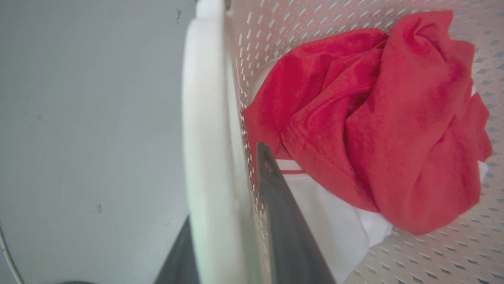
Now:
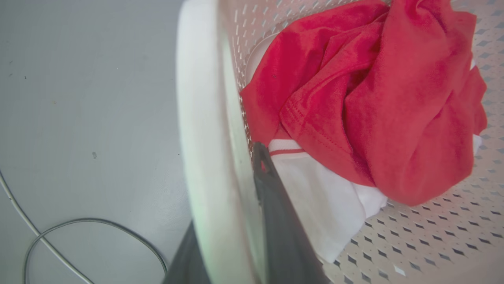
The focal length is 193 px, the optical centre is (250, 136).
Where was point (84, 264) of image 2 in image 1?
out of view
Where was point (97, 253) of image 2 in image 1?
out of view
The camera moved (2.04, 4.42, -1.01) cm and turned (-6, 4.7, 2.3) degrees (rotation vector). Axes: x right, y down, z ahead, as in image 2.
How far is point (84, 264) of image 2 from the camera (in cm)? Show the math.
In image 1: out of view, so can't triangulate
Depth by eye ≈ 38.4 cm
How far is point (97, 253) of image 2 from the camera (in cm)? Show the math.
In image 1: out of view, so can't triangulate
Depth by eye ≈ 38.2 cm
